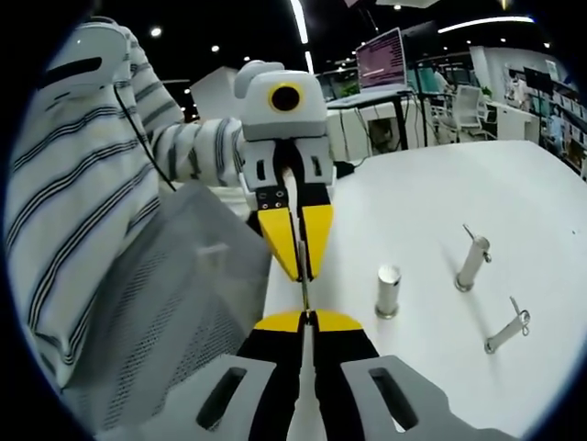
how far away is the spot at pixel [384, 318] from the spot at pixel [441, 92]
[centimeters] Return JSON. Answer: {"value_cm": 189.2}
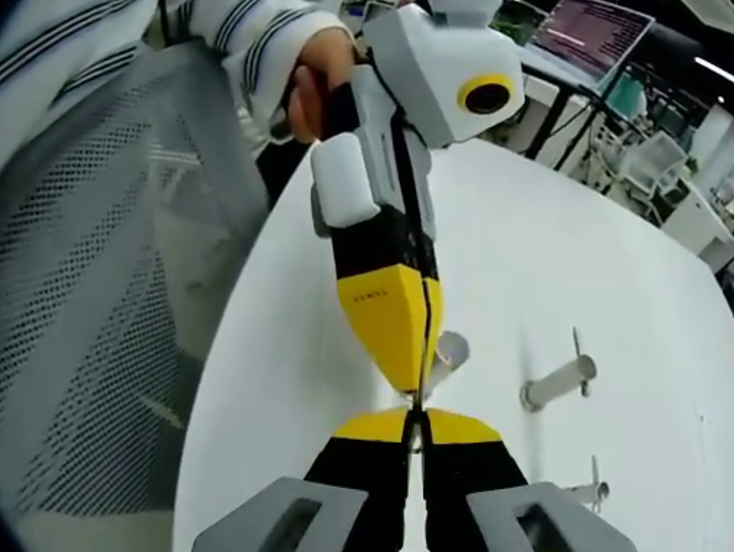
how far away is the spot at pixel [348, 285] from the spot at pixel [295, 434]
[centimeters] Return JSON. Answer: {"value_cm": 11.4}
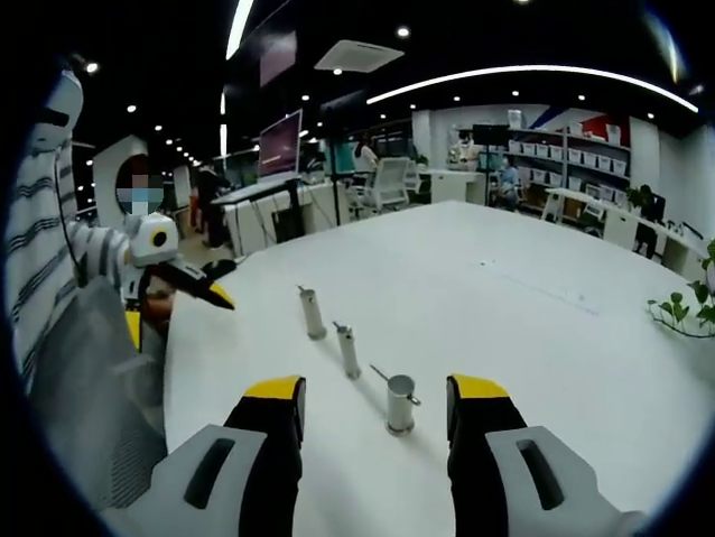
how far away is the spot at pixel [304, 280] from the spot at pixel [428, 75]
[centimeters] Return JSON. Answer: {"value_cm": 492.9}
